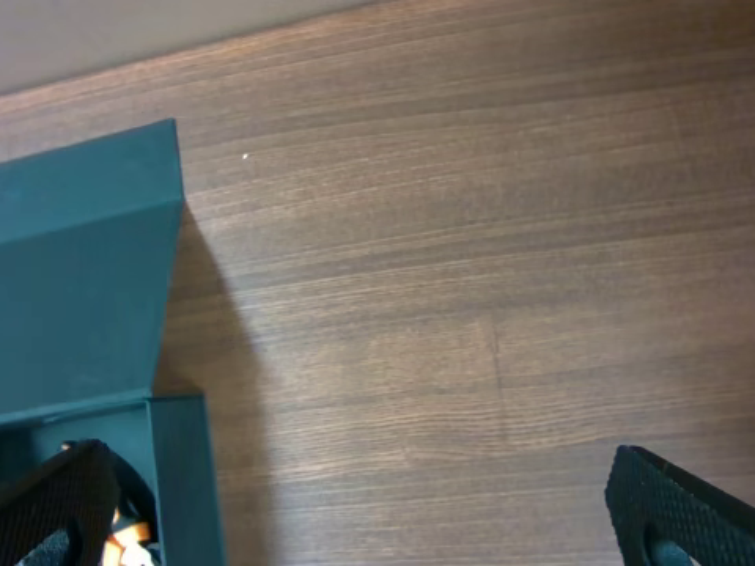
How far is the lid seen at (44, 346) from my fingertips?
About 36.0 centimetres.
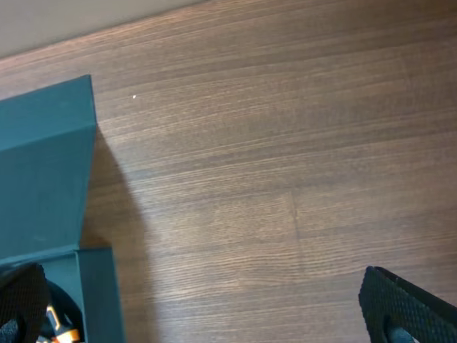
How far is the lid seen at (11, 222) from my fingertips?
About 36.0 centimetres.
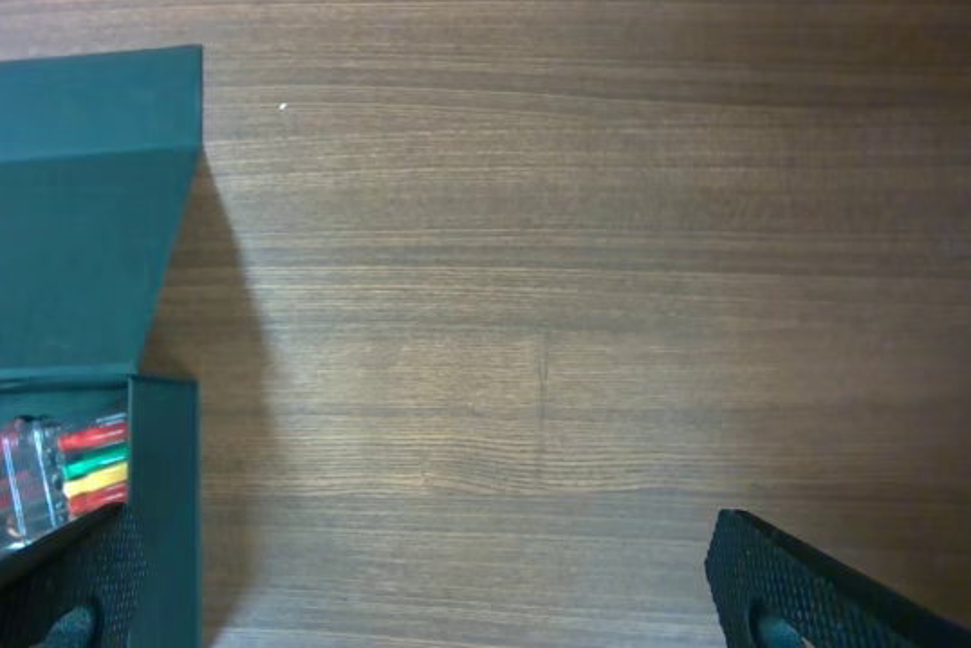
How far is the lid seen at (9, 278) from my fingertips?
About 36.7 centimetres.
